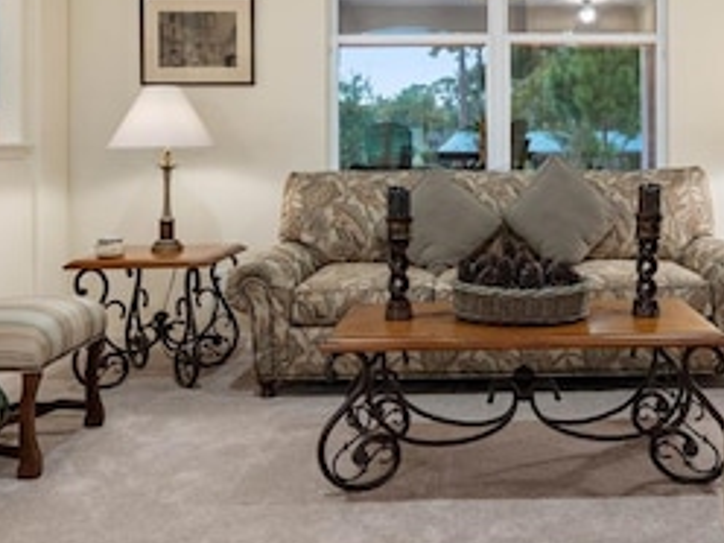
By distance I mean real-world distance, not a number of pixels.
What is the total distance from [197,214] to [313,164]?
68 cm

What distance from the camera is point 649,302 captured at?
2.82m

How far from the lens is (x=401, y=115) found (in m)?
4.88

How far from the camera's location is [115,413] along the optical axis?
12.7 ft

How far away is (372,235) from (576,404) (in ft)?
4.34

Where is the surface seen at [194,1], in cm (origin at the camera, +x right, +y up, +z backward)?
(-87, 146, -477)

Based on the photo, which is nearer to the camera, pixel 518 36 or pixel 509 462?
pixel 509 462

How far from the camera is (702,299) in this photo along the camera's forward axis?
362 centimetres

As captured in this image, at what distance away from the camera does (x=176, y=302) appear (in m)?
4.90

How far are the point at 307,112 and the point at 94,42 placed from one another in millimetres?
1188

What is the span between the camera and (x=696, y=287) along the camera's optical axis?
3.61 metres

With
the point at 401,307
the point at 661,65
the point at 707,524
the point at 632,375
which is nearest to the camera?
the point at 707,524

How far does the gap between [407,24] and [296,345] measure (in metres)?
1.98

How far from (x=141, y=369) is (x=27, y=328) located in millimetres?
1508

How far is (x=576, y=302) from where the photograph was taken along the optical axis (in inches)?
108

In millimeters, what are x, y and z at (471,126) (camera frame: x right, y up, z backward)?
(624, 812, -4812)

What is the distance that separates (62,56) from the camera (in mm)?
4861

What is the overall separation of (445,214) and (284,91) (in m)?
1.25

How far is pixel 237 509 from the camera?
2774 millimetres

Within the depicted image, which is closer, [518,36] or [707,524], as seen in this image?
[707,524]

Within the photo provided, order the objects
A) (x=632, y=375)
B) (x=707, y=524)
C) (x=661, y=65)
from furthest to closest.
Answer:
(x=661, y=65), (x=632, y=375), (x=707, y=524)

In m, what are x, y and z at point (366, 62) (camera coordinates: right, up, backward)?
(0.04, 1.17, -4.87)

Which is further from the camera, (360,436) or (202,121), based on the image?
(202,121)
